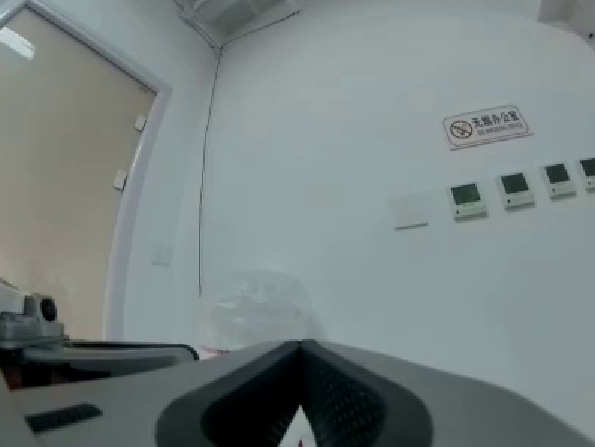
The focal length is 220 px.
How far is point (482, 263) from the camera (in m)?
0.440
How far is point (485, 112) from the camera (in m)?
0.501
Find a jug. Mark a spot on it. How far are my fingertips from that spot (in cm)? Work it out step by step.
Where the fingertips would meet: pixel (282, 336), depth: about 10.7 cm
Jug: pixel (251, 304), depth: about 42.3 cm
Forward = object depth - fingertip depth = 42.3 - 10.7 = 31.6 cm
Right of the fingertips: about -8.0 cm
Down from the fingertips: about 9.1 cm
Distance = sqrt(forward^2 + right^2 + down^2) = sqrt(31.6^2 + (-8.0)^2 + 9.1^2) = 33.8 cm
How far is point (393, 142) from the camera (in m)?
0.625
